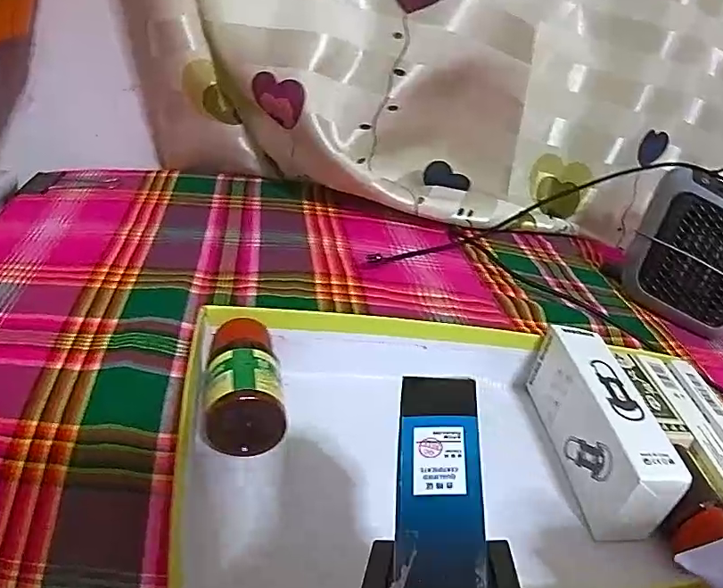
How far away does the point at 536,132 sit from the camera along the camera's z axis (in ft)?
1.60

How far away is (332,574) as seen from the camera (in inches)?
6.61

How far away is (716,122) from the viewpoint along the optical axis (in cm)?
46.2

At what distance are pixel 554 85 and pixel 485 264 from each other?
19.3cm

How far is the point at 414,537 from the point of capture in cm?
8.9

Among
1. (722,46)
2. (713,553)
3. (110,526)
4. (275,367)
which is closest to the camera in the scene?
(713,553)

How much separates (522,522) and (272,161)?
0.38 m

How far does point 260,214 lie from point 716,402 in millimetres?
346

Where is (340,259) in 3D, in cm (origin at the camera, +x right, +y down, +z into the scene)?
(-1.5, -2.4, 37.6)

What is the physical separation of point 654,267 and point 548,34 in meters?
0.23

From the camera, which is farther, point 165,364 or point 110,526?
point 165,364

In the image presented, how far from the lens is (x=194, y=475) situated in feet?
0.63

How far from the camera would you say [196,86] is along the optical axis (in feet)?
1.30

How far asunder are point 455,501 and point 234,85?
0.39 metres

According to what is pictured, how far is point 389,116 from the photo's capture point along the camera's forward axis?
405mm

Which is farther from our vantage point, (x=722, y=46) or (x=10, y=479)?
(x=722, y=46)

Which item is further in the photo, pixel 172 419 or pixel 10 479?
pixel 172 419

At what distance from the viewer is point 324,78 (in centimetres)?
38.2

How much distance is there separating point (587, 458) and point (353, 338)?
0.391ft

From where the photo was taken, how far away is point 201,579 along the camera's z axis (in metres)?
0.16

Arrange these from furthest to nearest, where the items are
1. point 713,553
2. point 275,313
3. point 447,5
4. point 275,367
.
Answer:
1. point 447,5
2. point 275,313
3. point 275,367
4. point 713,553

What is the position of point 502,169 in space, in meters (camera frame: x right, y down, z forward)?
(0.127, -0.120, 0.493)

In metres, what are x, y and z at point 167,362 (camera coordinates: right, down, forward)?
(-0.094, 0.029, 0.252)
